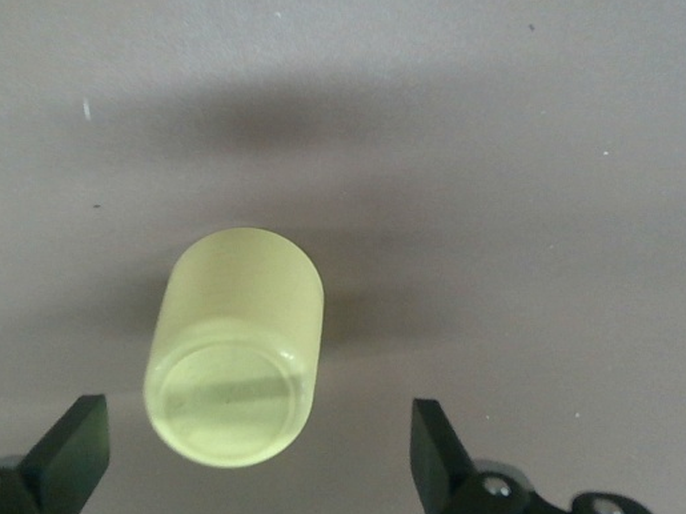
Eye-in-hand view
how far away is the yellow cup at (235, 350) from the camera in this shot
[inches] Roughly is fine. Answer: about 6 in
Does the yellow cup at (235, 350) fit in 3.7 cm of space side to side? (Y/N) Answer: N
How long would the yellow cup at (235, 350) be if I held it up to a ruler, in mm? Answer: about 101 mm
